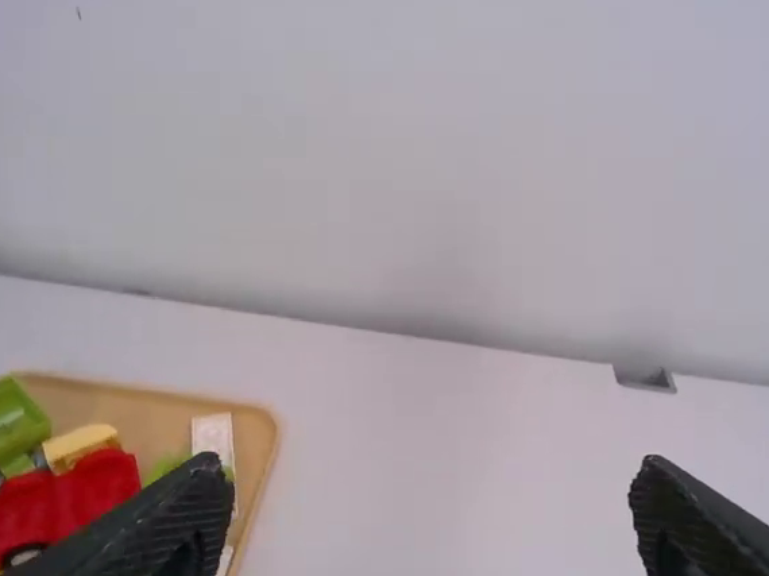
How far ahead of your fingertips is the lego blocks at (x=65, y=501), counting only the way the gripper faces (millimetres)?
roughly 195 mm
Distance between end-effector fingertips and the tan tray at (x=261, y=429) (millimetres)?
roughly 403 mm
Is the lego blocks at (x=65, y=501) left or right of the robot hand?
left
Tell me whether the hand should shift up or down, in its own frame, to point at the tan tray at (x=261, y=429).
down
